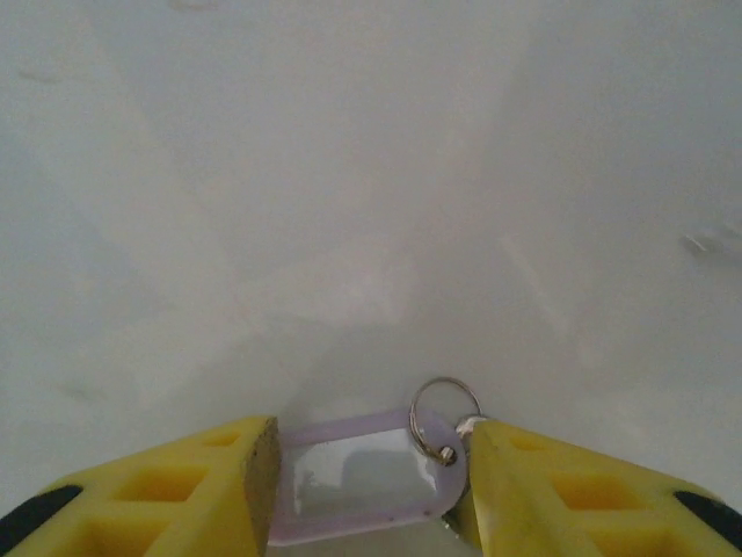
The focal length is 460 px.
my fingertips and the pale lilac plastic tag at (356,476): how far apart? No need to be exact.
About 0.01 meters.
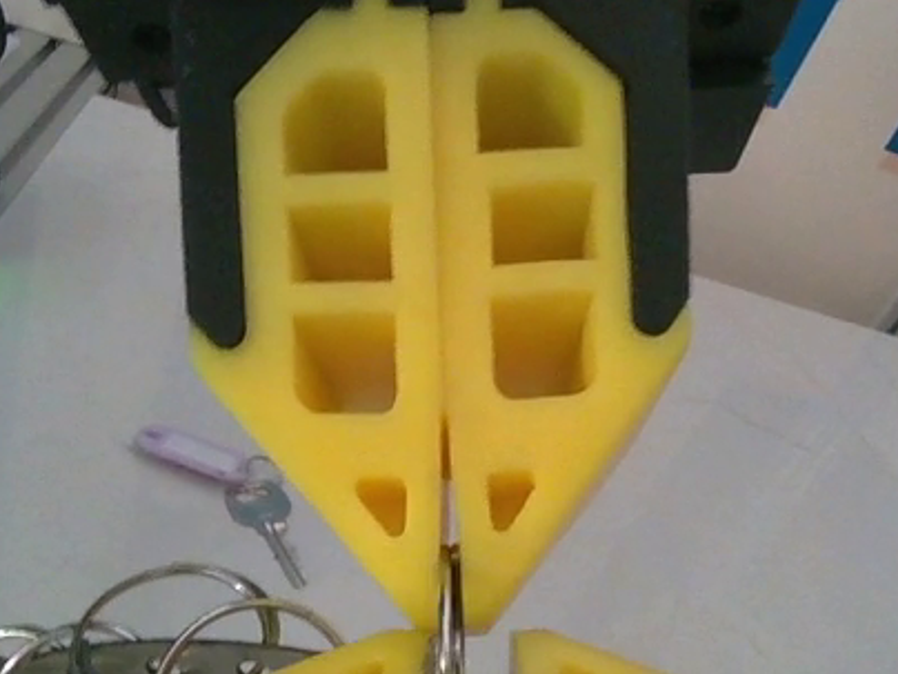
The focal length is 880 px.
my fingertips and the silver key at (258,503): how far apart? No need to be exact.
About 0.27 meters.
